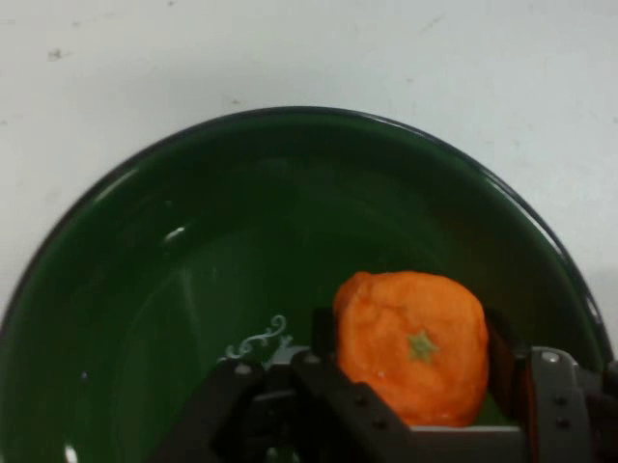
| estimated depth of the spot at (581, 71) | 0.26 m |
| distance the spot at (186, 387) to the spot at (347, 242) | 0.09 m |
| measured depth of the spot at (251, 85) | 0.27 m |
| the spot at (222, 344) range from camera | 0.24 m |
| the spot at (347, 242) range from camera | 0.24 m |
